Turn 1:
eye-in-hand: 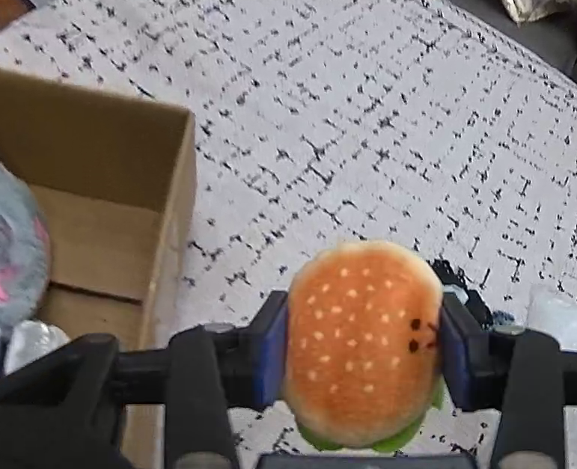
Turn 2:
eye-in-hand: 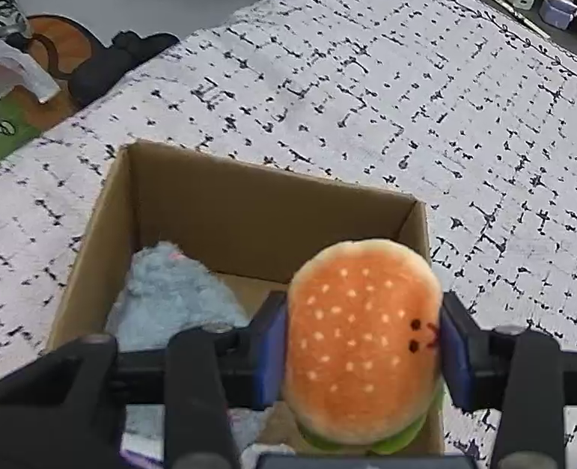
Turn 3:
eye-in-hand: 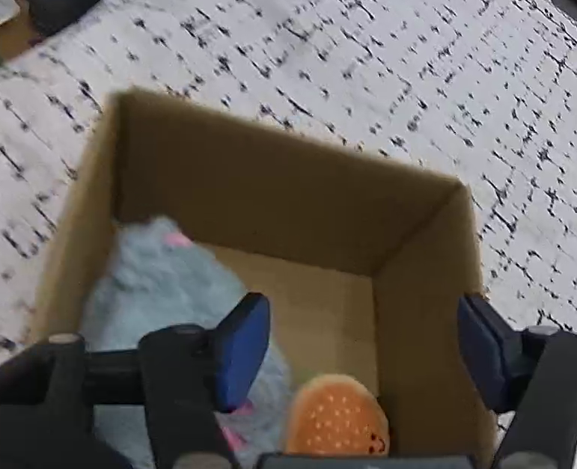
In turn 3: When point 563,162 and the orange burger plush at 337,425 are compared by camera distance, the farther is point 563,162.
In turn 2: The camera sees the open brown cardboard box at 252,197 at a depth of 28.4 cm.
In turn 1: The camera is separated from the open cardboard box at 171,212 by 25.9 cm.
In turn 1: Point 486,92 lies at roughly 54.3 cm from the camera.
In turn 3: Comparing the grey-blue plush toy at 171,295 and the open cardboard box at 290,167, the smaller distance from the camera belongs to the grey-blue plush toy.
